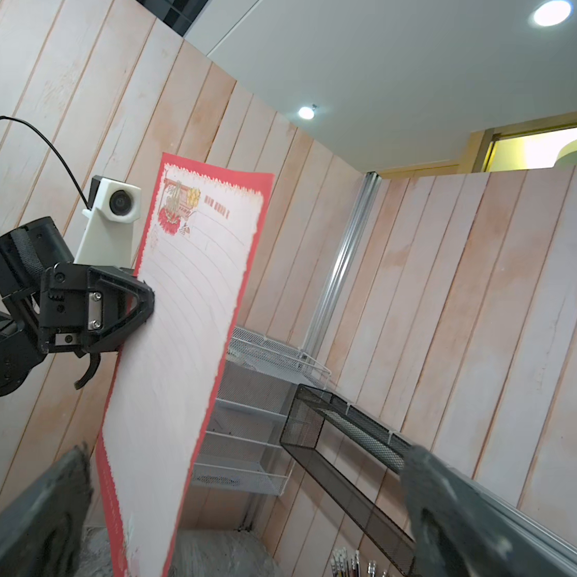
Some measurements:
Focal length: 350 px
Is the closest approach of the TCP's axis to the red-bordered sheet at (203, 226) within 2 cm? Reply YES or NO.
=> NO
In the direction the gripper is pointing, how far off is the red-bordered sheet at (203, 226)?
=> Estimated 13.0 cm.
